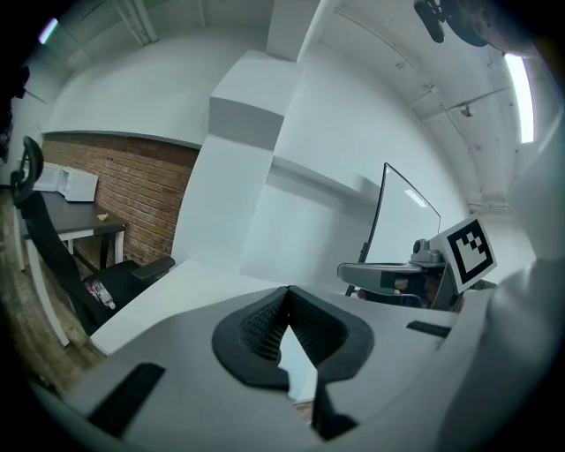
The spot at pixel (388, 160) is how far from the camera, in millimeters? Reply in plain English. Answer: The depth of the spot at pixel (388, 160) is 920 millimeters.
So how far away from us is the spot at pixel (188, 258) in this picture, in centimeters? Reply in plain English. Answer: The range from the camera to the spot at pixel (188, 258) is 64.8 centimeters.
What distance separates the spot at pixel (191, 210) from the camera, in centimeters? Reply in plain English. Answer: The camera is separated from the spot at pixel (191, 210) by 64.0 centimeters.
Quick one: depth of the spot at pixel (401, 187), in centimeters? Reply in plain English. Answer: Measured from the camera, the spot at pixel (401, 187) is 78.0 centimeters away.
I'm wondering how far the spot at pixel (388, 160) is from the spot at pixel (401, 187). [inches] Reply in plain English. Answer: Straight-line distance, the spot at pixel (401, 187) to the spot at pixel (388, 160): 12.7 inches.
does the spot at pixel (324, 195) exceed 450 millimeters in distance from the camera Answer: yes
